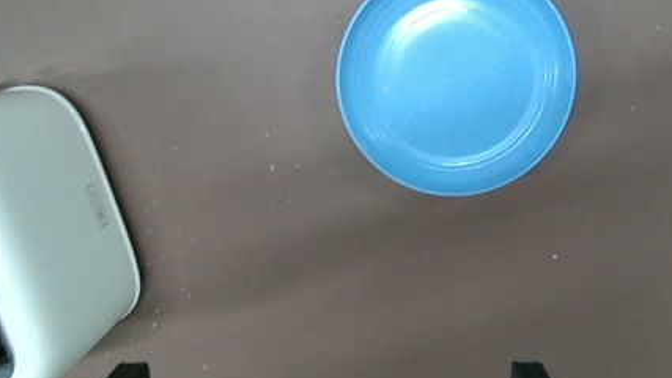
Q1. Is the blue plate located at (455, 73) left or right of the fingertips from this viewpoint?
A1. right

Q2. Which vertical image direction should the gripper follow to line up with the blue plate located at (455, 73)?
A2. up

